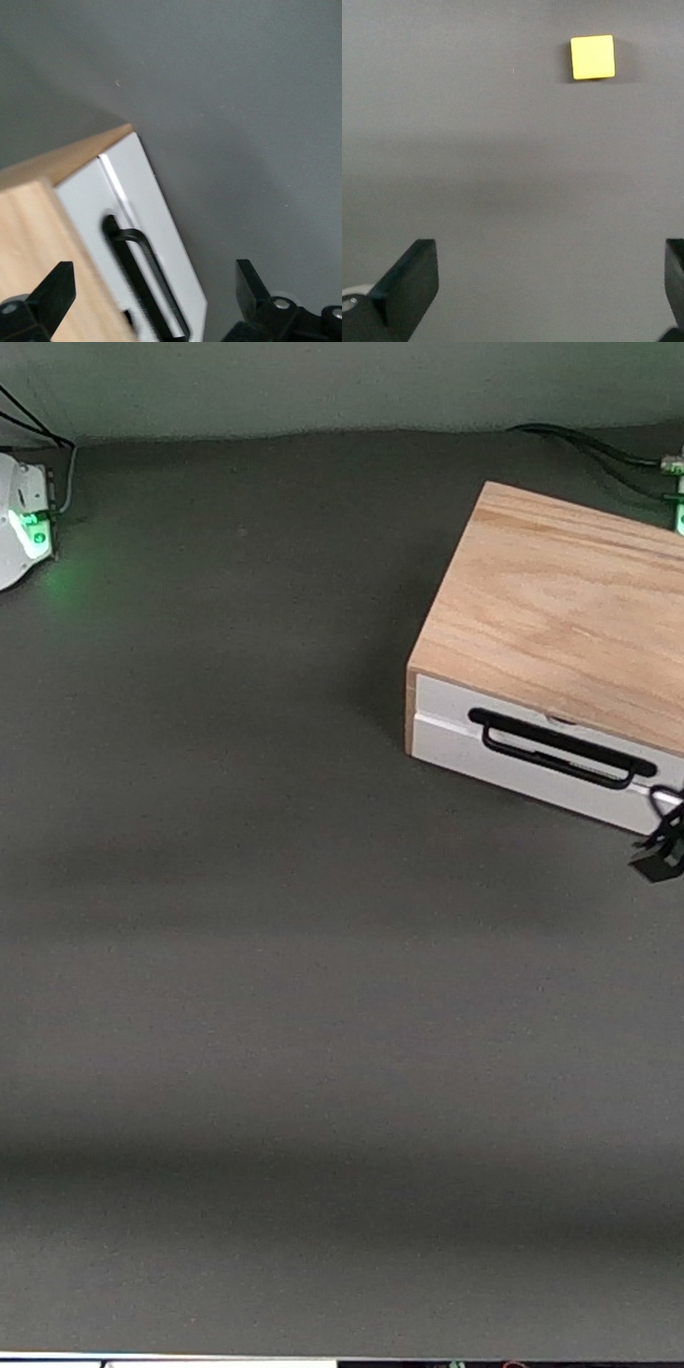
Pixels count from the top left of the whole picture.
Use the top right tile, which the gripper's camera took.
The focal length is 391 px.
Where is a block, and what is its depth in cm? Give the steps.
Location: (593, 57)
Endpoints: (591, 37), (595, 80)
Apparent size = sqrt((595 - 591)^2 + (80 - 37)^2) = 43 px
Physical size ≈ 5.2 cm
Distance from the camera = focal length * physical size / apparent size = 391 * 5.2 / 43 = 47.3 cm
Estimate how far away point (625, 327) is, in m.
0.586
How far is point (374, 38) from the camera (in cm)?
52.9
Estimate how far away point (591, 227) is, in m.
0.561
